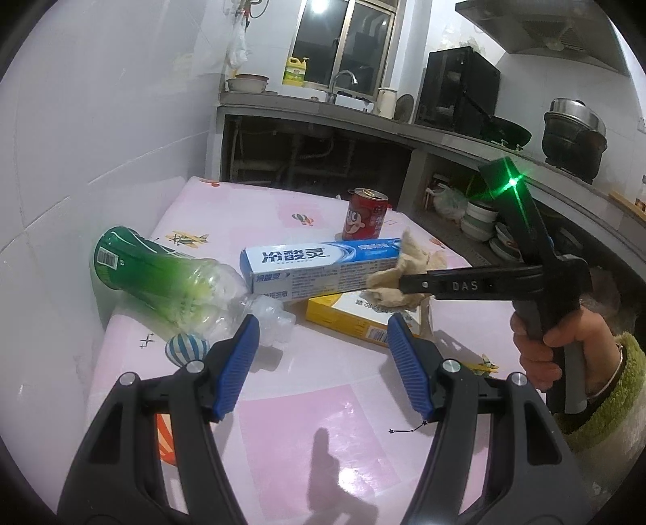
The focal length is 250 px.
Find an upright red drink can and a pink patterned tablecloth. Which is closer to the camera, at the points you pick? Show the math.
Upright red drink can: pixel (365, 214), depth ≈ 39.2 cm
Pink patterned tablecloth: pixel (323, 404), depth ≈ 17.0 cm
Depths: 17.0 < 39.2
Answer: pink patterned tablecloth
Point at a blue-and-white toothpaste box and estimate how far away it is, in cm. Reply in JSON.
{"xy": [319, 267], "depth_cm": 22.6}
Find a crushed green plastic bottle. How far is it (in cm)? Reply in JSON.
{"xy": [162, 279], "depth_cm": 17.1}
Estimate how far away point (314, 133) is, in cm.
121.5
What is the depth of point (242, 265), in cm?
22.7
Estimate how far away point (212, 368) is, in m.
0.078
